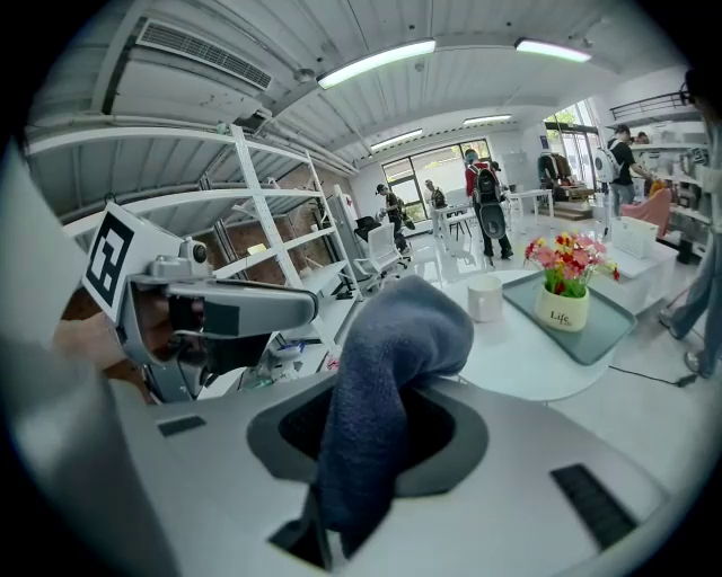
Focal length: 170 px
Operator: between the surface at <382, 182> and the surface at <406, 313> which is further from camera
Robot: the surface at <382, 182>
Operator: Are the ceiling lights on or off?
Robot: The ceiling lights are on.
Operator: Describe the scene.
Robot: A wide fisheye view shows a bright indoor workspace with white shelving, tables and several people in the background. In front, a dark blue-grey cloth item is near the gripper, and beyond it a white table holds a white cup and a tray with a pot of flowers. A device with a black-and-white square marker is at the left.
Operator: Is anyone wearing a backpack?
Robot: Yes, someone is.
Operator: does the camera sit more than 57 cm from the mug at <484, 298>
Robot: no
